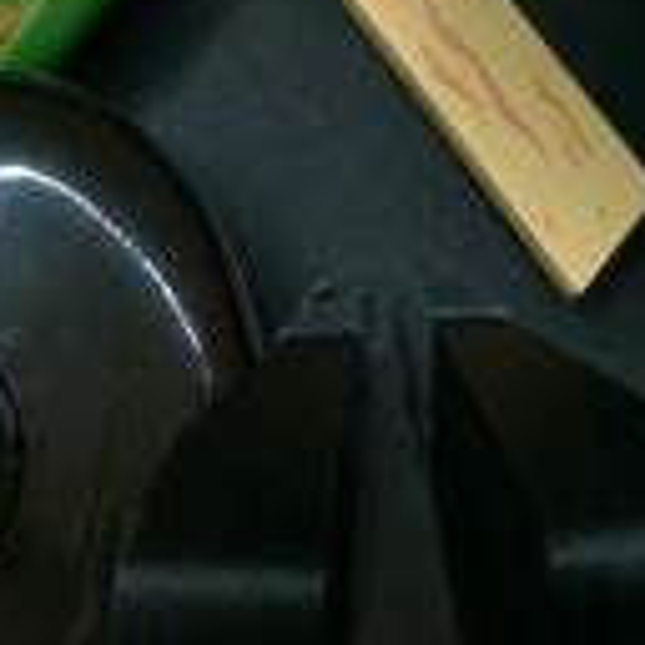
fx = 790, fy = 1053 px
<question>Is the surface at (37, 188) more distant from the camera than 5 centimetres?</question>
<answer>yes</answer>
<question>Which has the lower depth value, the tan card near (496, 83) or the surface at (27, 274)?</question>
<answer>surface at (27, 274)</answer>
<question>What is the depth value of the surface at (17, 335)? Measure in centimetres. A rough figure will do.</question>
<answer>13</answer>
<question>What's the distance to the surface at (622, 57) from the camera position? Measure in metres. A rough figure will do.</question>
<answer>0.17</answer>
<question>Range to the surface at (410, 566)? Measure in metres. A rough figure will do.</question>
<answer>0.17</answer>
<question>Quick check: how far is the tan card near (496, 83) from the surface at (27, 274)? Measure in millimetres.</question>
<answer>97</answer>
